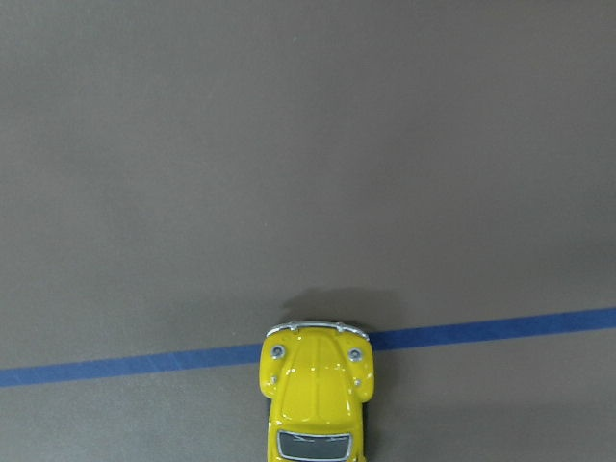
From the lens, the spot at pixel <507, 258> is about 184 mm away.
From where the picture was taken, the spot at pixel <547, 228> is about 178 mm away.
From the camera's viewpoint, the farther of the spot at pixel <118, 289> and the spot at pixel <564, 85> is the spot at pixel <118, 289>.
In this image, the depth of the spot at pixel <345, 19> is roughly 156 mm.
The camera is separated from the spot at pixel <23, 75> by 171 mm.
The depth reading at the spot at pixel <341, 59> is 161 mm.
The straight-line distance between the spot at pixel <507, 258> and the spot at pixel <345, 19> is 113 mm.
